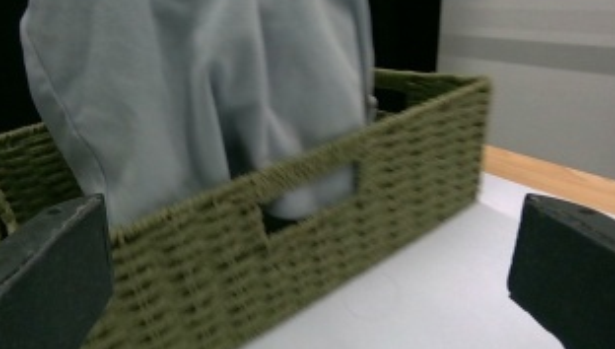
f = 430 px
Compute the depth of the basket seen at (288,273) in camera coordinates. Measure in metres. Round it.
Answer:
Around 0.29 m
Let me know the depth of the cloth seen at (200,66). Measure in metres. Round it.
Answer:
Around 0.23 m
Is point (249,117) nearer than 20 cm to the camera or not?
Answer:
No
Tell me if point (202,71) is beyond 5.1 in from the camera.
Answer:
Yes
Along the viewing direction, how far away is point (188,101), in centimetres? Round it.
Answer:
Around 24 cm
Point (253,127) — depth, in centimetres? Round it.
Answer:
Around 26 cm
